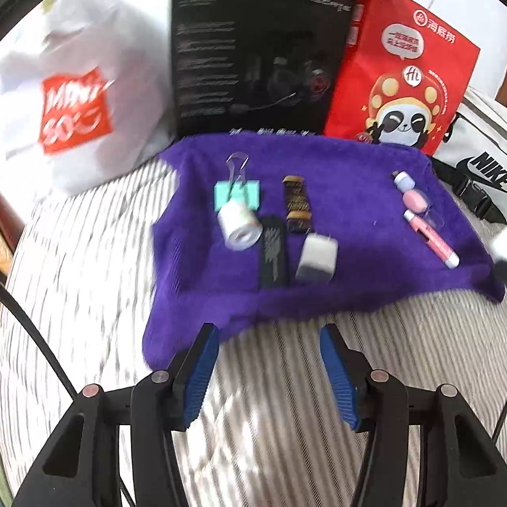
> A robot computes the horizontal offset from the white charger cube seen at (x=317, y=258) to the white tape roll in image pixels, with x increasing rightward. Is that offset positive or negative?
Negative.
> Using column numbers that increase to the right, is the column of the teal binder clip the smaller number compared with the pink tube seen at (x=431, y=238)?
Yes.
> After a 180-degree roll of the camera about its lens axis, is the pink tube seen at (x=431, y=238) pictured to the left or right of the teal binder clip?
Left.
